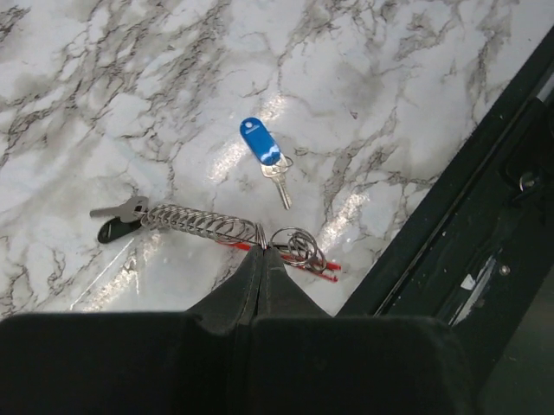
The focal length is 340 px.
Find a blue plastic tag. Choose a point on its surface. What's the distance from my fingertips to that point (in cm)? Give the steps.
Where the fingertips would meet: pixel (264, 254), depth ≈ 14.9 cm
Blue plastic tag: pixel (254, 133), depth ≈ 30.9 cm
Forward = object depth - fingertip depth = 30.9 - 14.9 = 16.0 cm
Right of the fingertips ≈ -1.6 cm
Down from the fingertips ≈ -9.0 cm
Straight-line distance = √(forward² + right² + down²) = √(16.0² + (-1.6)² + (-9.0)²) = 18.4 cm
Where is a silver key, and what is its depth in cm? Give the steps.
Location: (275, 172)
Opposite edges: (274, 164), (288, 209)
Apparent span = √((288 - 274)² + (209 - 164)²) = 47 px
Actual span ≈ 4.3 cm
Depth = focal length · actual span / apparent span = 340 · 4.3 / 47 = 31.1 cm
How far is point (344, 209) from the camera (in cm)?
32.2
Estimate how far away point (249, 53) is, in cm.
32.1
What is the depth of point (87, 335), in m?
0.03
